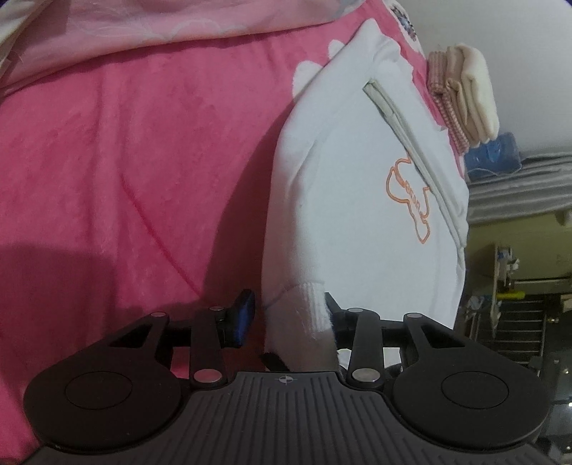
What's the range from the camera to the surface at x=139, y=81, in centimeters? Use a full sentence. The distance from the camera to the surface at x=139, y=81 is 12.3 centimeters.
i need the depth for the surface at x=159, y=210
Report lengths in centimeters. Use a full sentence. The surface at x=159, y=210 lies at roughly 13.3 centimeters from the camera.
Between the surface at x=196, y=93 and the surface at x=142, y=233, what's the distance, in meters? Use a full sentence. The surface at x=196, y=93 and the surface at x=142, y=233 are 0.095 meters apart.
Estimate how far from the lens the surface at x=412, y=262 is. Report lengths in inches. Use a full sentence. Measured from the camera, the surface at x=412, y=262 is 13.5 inches away.
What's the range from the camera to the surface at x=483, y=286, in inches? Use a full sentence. From where the picture was taken, the surface at x=483, y=286 is about 81.5 inches away.
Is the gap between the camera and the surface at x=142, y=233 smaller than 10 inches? yes
